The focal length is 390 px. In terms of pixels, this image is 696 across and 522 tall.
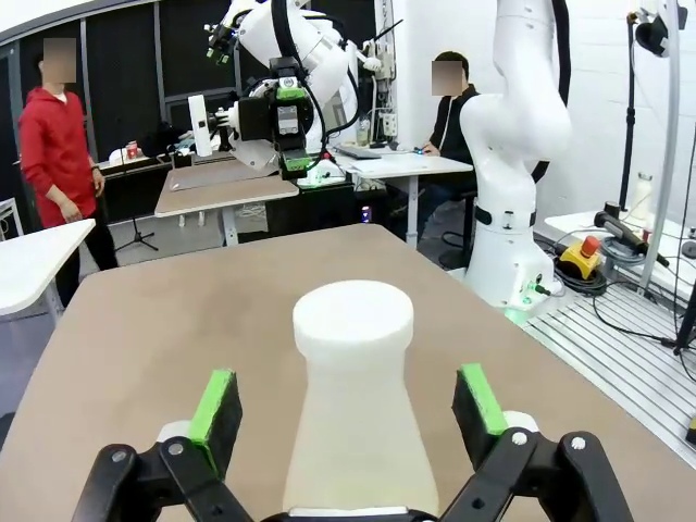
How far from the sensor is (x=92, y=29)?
3158 mm

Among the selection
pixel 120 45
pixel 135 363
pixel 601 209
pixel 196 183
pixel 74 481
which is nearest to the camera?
pixel 74 481

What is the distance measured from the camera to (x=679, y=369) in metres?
0.491

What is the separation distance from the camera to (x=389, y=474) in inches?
6.67

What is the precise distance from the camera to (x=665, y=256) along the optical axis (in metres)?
0.781

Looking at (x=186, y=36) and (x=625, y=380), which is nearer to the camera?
(x=625, y=380)

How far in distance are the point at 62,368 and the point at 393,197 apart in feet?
6.891

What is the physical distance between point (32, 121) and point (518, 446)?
198.0 cm

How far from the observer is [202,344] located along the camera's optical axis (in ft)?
1.422

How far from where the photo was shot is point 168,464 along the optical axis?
87 mm

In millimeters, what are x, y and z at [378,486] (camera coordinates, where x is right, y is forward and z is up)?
(16, 168, -105)

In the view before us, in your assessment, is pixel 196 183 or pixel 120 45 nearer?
pixel 196 183

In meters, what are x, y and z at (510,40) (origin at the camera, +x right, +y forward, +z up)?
(0.272, 0.536, 0.375)

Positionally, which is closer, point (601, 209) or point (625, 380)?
point (625, 380)

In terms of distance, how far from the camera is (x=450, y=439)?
0.962 feet

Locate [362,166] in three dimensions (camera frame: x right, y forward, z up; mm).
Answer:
(79, 1864, 487)

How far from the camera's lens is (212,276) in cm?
60.4

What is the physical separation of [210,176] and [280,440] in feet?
6.485

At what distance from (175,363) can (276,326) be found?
0.424ft

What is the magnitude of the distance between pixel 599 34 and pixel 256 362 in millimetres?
2808

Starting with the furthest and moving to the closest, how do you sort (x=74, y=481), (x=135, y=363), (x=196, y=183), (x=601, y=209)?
1. (x=601, y=209)
2. (x=196, y=183)
3. (x=135, y=363)
4. (x=74, y=481)

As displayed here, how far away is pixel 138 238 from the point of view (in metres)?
3.480

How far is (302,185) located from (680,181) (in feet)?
7.030
